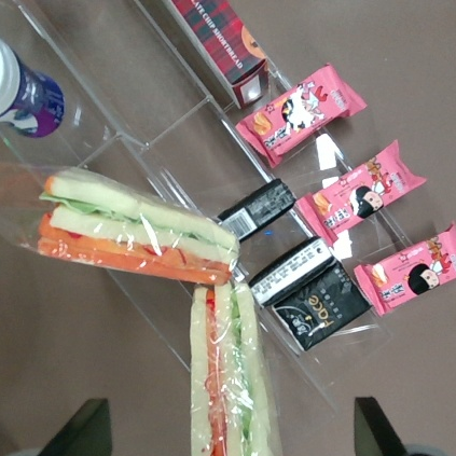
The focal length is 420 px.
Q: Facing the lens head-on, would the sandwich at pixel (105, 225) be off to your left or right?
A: right
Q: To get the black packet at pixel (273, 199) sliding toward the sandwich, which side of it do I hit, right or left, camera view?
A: right
